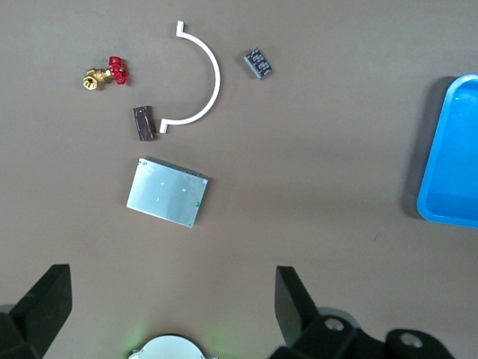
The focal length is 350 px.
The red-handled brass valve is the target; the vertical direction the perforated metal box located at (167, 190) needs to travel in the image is up.
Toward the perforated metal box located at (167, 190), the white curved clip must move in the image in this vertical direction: down.
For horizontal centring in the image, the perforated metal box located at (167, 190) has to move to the right.
